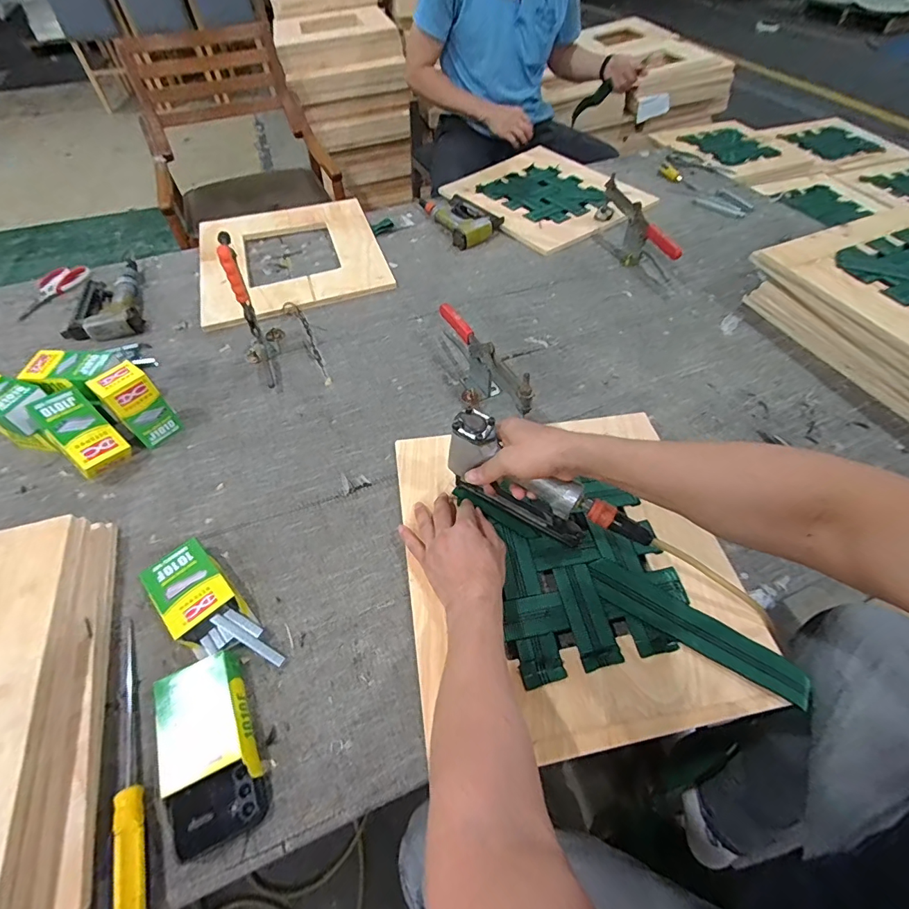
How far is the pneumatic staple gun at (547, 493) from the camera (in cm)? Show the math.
Endpoints: (457, 413), (645, 545)
Physical span ≈ 27.9 cm
Span in the image = √((645 - 457)² + (545 - 413)²) = 230 px
Focal length ≈ 440 px
Depth = focal length × physical span / span in the image = 440 × 27.9 / 230 = 53.4 cm
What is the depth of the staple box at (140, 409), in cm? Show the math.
Endpoints: (107, 369), (166, 440)
Physical span ≈ 14.2 cm
Span in the image = √((166 - 107)² + (440 - 369)²) = 92 px
Depth = focal length × physical span / span in the image = 440 × 14.2 / 92 = 67.9 cm
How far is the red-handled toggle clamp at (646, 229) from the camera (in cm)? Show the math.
Endpoints: (607, 181), (676, 261)
Physical span ≈ 23.6 cm
Span in the image = √((676 - 607)² + (261 - 181)²) = 106 px
Depth = focal length × physical span / span in the image = 440 × 23.6 / 106 = 98.0 cm
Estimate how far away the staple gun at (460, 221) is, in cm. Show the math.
Endpoints: (419, 199), (495, 233)
Physical span ≈ 21.0 cm
Span in the image = √((495 - 419)² + (233 - 199)²) = 83 px
Depth = focal length × physical span / span in the image = 440 × 21.0 / 83 = 111.3 cm
